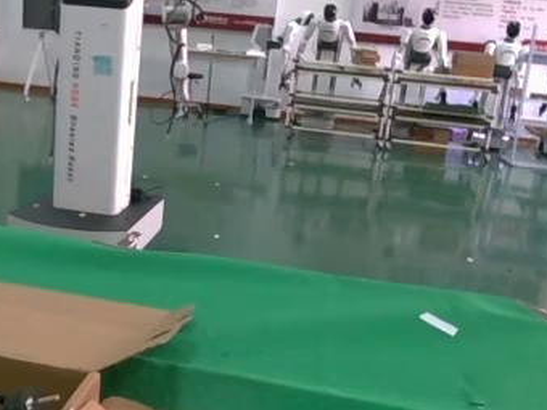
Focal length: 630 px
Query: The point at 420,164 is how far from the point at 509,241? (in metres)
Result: 1.8 m.
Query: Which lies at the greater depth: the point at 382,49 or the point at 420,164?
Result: The point at 382,49.
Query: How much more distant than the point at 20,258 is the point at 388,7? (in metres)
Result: 5.7 m.
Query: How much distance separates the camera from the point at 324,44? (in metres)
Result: 6.2 m.
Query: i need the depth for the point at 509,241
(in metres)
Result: 3.8 m.
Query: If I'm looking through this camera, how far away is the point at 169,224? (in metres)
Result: 3.4 m.
